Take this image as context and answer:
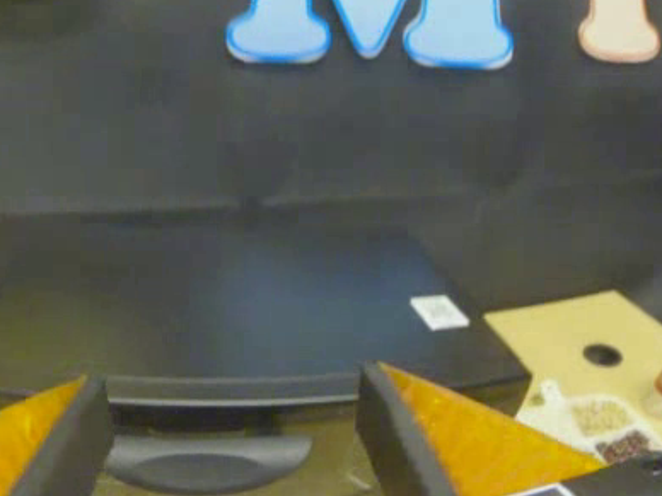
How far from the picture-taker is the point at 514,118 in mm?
689

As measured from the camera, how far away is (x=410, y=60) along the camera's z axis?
0.604 metres

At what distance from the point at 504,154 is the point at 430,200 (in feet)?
0.415

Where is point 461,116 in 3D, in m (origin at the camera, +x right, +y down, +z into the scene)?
(0.170, -0.180, 0.662)

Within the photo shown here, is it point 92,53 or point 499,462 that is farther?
point 92,53

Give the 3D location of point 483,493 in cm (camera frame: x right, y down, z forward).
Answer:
(3.1, 5.3, 9.1)

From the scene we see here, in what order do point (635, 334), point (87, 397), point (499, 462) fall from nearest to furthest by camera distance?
point (499, 462) < point (87, 397) < point (635, 334)

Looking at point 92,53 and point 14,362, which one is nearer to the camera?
point 14,362

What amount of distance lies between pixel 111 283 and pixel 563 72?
0.651m

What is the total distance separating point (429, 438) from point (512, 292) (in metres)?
0.763

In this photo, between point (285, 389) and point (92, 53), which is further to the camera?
point (92, 53)

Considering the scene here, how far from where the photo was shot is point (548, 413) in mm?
498

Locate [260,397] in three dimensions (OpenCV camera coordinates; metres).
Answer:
(-0.033, 0.090, 0.275)

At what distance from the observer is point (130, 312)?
0.339m

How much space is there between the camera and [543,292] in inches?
33.60

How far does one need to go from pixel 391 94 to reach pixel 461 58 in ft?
0.353

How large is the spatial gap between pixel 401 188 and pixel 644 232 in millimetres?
532

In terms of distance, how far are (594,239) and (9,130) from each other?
0.873m

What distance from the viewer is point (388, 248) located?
47.6cm

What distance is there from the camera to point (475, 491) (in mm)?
92

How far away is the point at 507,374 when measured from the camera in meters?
0.306

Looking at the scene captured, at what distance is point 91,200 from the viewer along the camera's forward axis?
57.4 cm

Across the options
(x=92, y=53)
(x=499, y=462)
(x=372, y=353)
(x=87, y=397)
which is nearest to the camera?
(x=499, y=462)
